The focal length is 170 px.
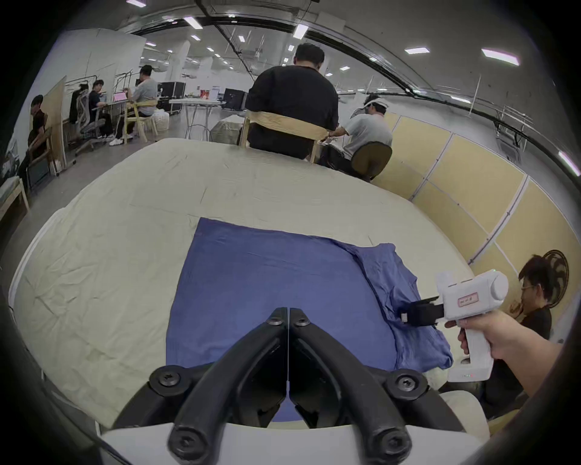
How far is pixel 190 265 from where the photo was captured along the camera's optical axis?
0.275m

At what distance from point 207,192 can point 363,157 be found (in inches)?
54.83

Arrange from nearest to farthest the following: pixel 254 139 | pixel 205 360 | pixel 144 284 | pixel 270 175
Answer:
pixel 205 360, pixel 144 284, pixel 270 175, pixel 254 139

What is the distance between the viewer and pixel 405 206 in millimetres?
1050

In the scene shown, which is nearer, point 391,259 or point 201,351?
point 201,351

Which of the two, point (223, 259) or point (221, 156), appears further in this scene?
point (221, 156)

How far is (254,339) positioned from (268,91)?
1.025m

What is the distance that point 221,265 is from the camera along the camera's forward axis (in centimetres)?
29.9

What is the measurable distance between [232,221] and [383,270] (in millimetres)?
403

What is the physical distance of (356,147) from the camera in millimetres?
1384

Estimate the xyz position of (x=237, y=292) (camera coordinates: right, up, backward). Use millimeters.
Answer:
(-89, -99, -272)

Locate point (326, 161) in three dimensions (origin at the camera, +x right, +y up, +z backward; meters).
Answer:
(0.386, 0.776, -1.738)

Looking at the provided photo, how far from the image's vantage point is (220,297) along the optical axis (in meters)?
0.253

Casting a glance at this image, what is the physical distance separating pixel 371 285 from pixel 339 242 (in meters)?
0.144

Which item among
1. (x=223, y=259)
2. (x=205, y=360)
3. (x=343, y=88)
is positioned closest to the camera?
(x=205, y=360)

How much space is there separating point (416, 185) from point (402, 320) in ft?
6.462

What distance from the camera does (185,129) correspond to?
284.9 cm

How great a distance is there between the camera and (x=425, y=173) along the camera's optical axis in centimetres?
150.2

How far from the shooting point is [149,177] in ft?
1.386

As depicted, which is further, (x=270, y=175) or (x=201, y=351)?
(x=270, y=175)

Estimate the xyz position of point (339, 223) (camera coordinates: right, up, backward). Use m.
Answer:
(0.159, 0.032, -0.541)

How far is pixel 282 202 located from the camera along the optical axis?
1.743 feet

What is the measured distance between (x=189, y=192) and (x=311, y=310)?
1.437 ft
